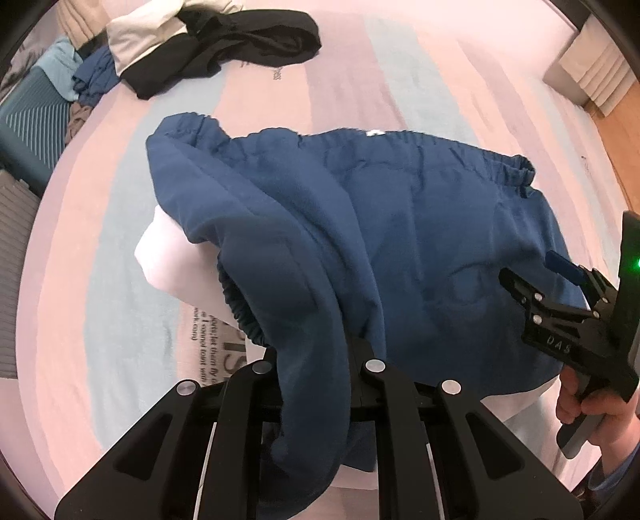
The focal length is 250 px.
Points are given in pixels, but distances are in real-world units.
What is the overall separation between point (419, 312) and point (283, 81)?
1.193 ft

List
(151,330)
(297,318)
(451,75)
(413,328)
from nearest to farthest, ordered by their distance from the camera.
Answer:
1. (297,318)
2. (413,328)
3. (151,330)
4. (451,75)

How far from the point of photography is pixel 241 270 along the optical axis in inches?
2.46

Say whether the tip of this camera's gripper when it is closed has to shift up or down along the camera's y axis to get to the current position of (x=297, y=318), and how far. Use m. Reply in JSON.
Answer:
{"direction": "up", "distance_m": 0.021}

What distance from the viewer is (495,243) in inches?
5.97

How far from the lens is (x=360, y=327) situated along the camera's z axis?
86 millimetres

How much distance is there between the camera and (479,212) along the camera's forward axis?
157 millimetres

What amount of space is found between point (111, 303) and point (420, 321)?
307 mm

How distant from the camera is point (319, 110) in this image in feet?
0.874

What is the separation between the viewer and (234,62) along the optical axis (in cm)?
33.2

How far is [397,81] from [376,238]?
1.099 ft

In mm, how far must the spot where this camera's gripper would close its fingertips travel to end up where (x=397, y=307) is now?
51

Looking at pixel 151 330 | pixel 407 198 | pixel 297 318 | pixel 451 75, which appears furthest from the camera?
pixel 451 75

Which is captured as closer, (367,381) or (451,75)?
(367,381)

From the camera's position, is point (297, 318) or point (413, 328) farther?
point (413, 328)

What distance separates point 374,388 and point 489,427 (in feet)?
0.121

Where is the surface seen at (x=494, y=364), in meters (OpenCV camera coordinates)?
(0.128, 0.072, 0.133)

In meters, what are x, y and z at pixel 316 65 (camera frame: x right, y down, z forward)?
(-0.001, -0.338, 0.321)

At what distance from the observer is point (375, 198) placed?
157 millimetres

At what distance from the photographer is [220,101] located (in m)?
0.275

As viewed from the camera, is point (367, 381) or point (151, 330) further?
point (151, 330)

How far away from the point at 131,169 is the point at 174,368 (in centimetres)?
25.8

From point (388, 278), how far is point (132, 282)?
0.846 feet

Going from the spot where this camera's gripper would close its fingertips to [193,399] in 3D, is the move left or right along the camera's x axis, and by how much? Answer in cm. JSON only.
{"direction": "left", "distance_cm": 3.4}

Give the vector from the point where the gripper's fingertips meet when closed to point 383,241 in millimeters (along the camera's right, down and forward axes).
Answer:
(41, -49, 20)

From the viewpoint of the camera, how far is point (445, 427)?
0.050 metres

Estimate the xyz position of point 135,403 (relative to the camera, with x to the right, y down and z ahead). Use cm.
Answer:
(-19.1, 14.6, 17.6)
